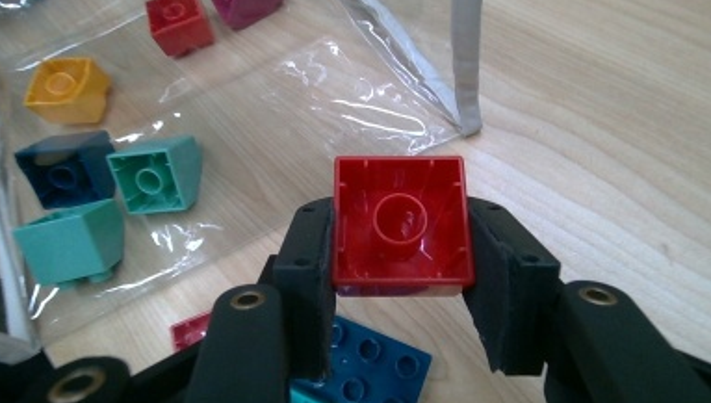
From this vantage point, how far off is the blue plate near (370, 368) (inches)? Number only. 6
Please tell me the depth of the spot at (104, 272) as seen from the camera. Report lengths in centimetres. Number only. 19
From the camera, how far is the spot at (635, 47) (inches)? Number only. 8
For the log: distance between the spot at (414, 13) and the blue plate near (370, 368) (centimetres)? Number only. 20
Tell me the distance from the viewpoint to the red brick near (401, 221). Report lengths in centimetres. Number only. 10
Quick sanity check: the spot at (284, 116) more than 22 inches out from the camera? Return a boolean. false
